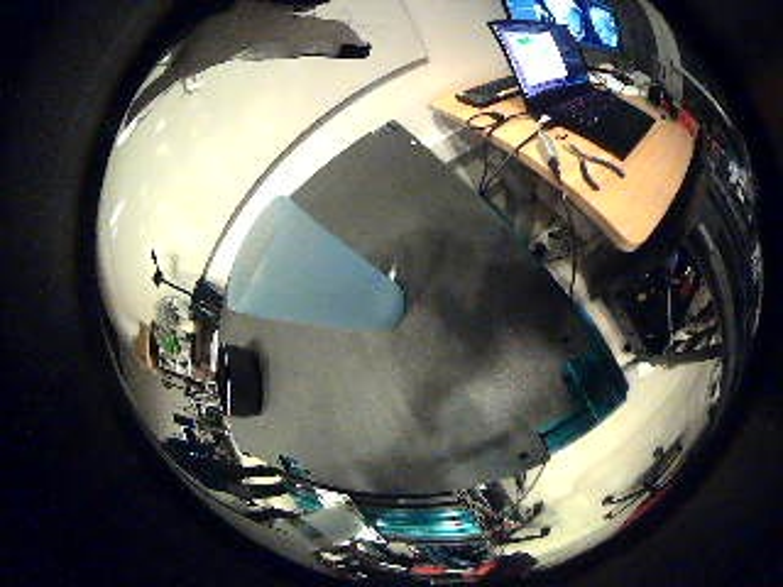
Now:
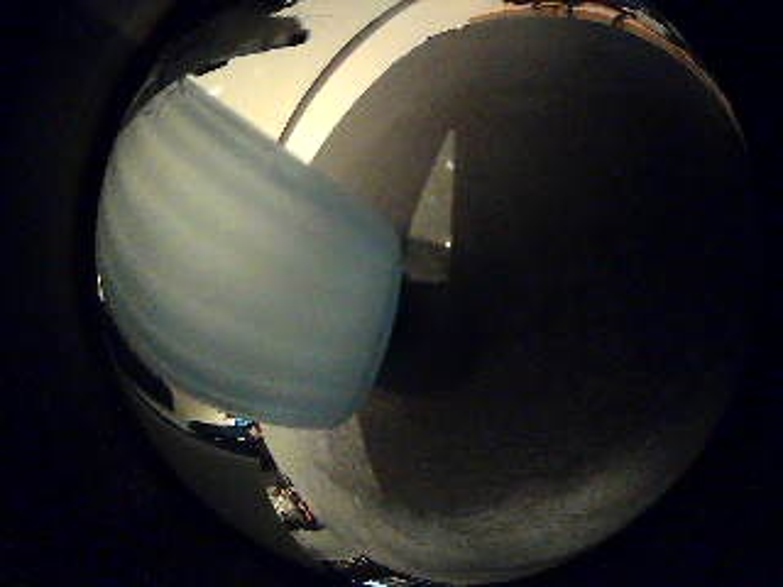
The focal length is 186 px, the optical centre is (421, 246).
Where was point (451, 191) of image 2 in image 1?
[393, 280]
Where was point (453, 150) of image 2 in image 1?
[394, 266]
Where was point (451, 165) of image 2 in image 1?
[393, 271]
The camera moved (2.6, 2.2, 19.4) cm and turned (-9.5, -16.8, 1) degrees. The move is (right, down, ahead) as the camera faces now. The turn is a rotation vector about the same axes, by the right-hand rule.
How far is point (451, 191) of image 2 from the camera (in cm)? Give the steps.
Same point in image 1: (393, 280)
Lens distortion: small
With the camera's turn undone = (393, 280) rotated by (9.5, 16.8, -1) degrees = (448, 249)
Shift in y = 249 - 191 = 58 px
Pixels from centre = 249 - 246 = 3 px
Depth = (focal length * move down - pixels from centre * move ahead) / shift = (186 * 2.2 - 3 * 19.4) / 58 = (409.2 - 58.2) / 58 = 351 / 58 = 6.1 cm
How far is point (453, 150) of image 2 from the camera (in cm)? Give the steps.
Same point in image 1: (394, 266)
Lens distortion: small
With the camera's turn undone = (394, 266) rotated by (9.5, 16.8, -1) degrees = (449, 235)
Shift in y = 235 - 150 = 85 px
Pixels from centre = 235 - 246 = -11 px
Depth = (focal length * move down - pixels from centre * move ahead) / shift = (186 * 2.2 - (-11) * 19.4) / 85 = (409.2 - (-213.4)) / 85 = 622.6 / 85 = 7.3 cm
